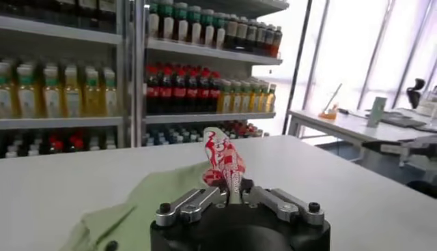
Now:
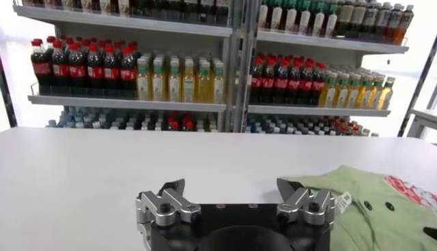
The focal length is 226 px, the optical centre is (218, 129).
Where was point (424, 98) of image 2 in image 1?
[297, 101]
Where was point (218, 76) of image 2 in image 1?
[109, 87]
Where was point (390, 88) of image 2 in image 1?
[273, 93]
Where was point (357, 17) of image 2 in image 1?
[241, 32]
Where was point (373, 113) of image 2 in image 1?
[263, 116]
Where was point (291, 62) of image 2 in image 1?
[189, 71]
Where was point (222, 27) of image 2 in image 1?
[109, 33]
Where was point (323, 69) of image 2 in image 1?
[218, 78]
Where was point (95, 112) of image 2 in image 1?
out of view
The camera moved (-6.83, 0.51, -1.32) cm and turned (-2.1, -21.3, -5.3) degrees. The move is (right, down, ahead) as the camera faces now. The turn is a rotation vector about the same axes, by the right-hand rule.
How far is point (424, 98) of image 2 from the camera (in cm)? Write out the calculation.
Match in image 1: (297, 101)
Lens distortion: small
Corrected for the turn = (297, 101) rotated by (2.1, 21.3, 5.3) degrees = (416, 98)
Parallax in x = 416 - 424 = -8 px, too small to triangulate
Estimated depth ≈ 204.3 cm
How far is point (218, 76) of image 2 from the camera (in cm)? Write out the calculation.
Match in image 1: (109, 87)
Lens distortion: small
Corrected for the turn = (109, 87) rotated by (2.1, 21.3, 5.3) degrees = (204, 77)
Parallax in x = 204 - 218 = -14 px
Pixels from centre = 204 - 218 = -14 px
Depth = (focal length · move right - pixels from centre · move ahead) / parallax = (226 · (-6.83) - (-14) · (-1.32)) / (-14) = (-1543.58 - 18.48) / (-14) = -1562.06 / (-14) = 111.6 cm
